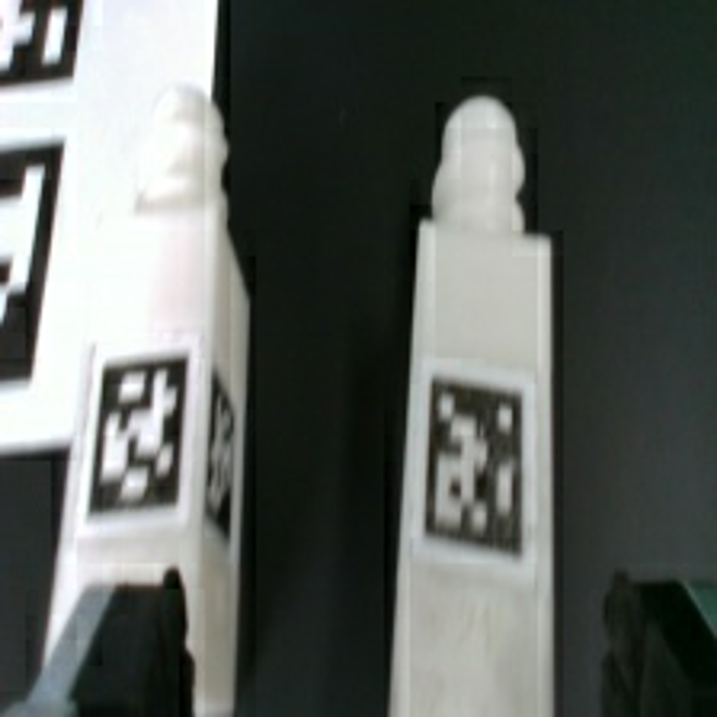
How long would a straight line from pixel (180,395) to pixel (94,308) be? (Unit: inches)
1.0 in.
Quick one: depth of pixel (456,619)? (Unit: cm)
9.6 cm.
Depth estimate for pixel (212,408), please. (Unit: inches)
4.6 in.
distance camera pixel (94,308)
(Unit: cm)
12.0 cm.
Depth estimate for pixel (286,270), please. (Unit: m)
0.154 m.
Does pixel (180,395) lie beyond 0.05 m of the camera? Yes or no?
Yes.
